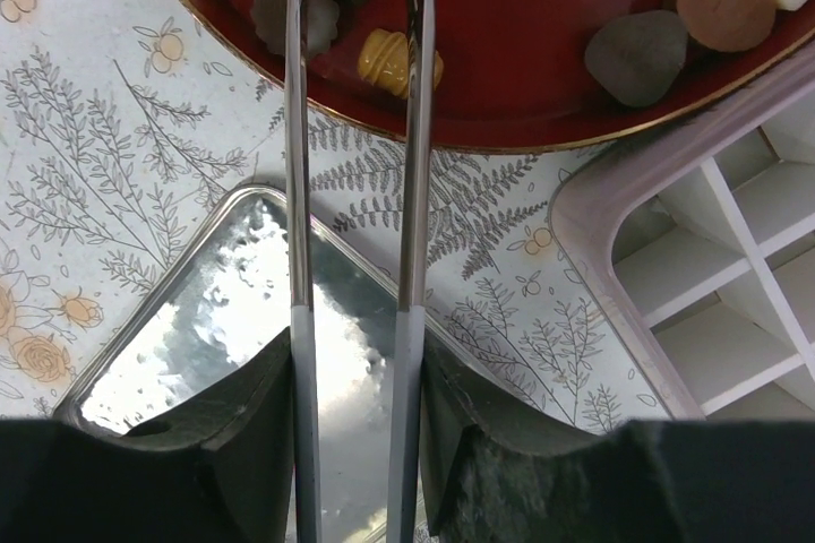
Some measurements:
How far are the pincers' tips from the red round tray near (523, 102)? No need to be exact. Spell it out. Twelve centimetres.
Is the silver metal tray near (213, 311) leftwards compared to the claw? Yes.
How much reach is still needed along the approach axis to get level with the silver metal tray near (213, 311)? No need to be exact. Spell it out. Six centimetres.
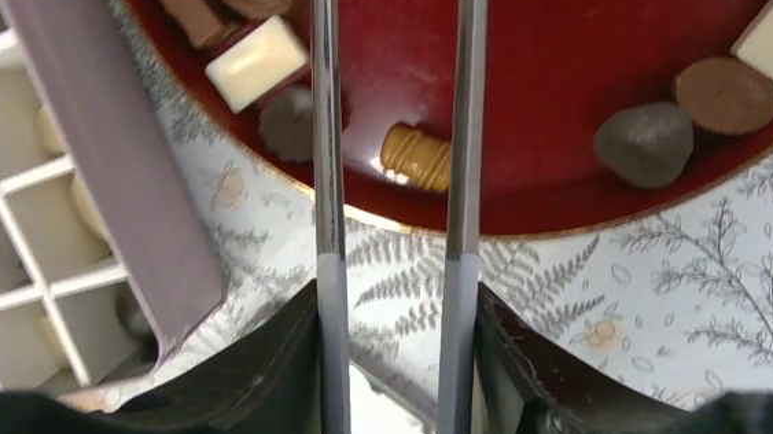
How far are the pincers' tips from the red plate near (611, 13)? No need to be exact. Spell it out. Fourteen centimetres.
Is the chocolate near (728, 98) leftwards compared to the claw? No.
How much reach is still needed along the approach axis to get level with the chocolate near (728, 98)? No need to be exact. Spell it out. Eight centimetres.
